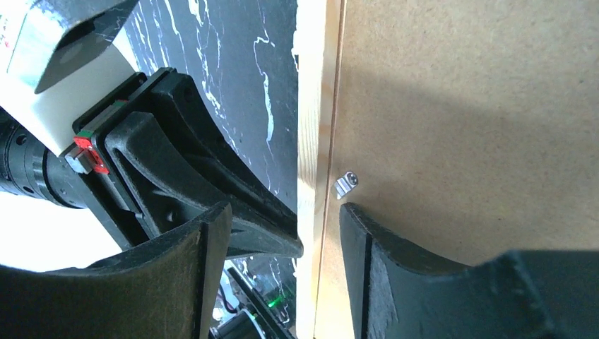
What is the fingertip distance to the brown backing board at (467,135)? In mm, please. 87mm.
